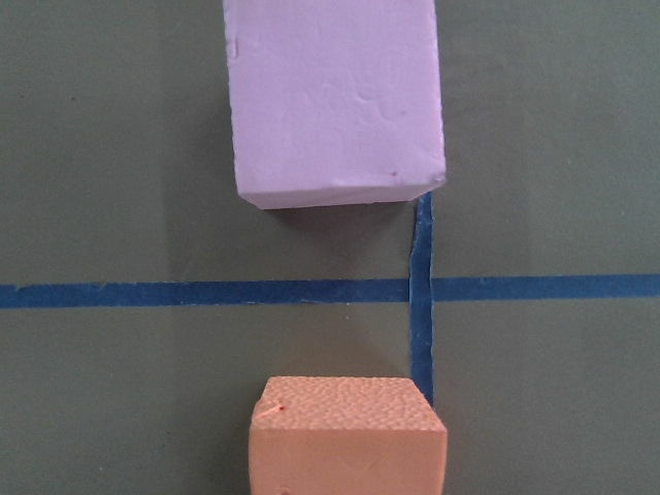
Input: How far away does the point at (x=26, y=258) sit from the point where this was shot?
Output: about 195 millimetres
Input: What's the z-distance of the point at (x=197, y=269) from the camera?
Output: about 198 millimetres
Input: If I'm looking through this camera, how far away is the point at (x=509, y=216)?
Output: about 201 millimetres
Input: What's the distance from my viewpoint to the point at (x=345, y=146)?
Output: about 139 millimetres
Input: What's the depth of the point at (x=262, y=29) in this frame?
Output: about 137 millimetres
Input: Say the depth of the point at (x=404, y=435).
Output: about 139 millimetres
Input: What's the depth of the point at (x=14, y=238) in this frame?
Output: about 195 millimetres
